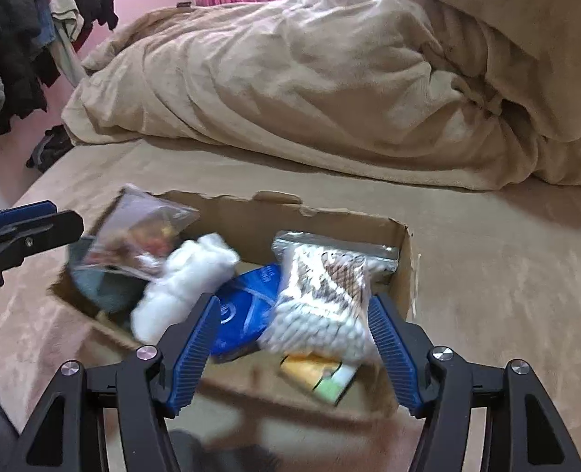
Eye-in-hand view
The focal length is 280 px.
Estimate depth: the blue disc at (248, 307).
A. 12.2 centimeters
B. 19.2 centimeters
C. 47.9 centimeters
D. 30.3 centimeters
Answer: B.
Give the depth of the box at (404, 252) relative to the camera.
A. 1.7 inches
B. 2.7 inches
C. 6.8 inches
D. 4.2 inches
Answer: C.
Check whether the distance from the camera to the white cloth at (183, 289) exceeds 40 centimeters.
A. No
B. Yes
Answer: A.
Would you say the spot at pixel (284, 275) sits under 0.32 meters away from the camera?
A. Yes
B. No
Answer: A.
